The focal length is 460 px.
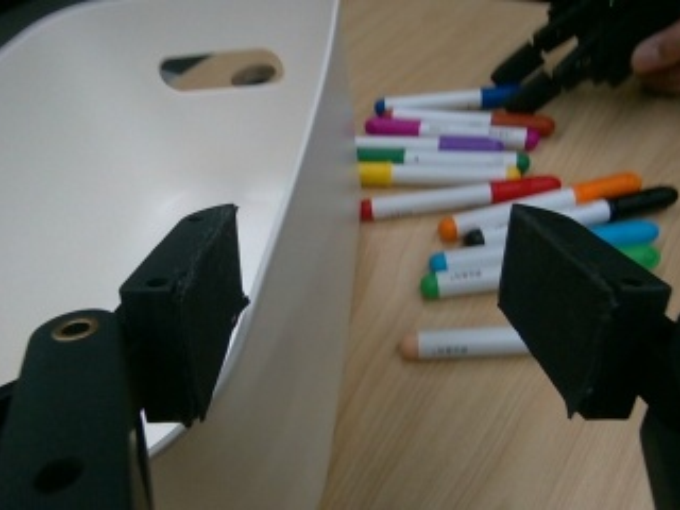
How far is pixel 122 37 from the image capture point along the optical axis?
27.6 centimetres

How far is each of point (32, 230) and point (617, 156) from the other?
0.397 metres

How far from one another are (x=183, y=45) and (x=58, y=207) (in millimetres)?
123

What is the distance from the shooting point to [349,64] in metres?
0.488

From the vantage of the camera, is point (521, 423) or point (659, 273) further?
point (659, 273)

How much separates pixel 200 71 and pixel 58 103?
277mm

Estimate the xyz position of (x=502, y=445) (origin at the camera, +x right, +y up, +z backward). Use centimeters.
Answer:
(7.9, -9.2, -22.1)

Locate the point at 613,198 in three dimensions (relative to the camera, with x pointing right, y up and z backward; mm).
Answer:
(177, 36, -295)

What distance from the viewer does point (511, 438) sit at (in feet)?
0.729

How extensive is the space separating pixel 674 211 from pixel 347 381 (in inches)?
9.61

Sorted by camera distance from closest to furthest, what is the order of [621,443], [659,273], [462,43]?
1. [621,443]
2. [659,273]
3. [462,43]

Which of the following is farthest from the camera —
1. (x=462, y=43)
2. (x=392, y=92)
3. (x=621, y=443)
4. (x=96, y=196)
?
(x=462, y=43)

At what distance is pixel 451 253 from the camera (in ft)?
0.927

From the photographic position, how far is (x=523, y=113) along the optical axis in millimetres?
360

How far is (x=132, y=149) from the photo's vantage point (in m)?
0.317

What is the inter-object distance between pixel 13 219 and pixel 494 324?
275 millimetres

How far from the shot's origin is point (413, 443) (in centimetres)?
22.7

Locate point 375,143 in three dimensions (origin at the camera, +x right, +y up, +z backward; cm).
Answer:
(2.8, 8.9, -36.7)

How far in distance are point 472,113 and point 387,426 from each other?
0.263 meters

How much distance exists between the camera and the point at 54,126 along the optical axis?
0.275 meters

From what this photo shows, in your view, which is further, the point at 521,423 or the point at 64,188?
the point at 64,188

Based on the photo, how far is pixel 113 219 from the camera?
309 millimetres

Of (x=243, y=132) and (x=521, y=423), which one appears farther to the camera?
(x=243, y=132)
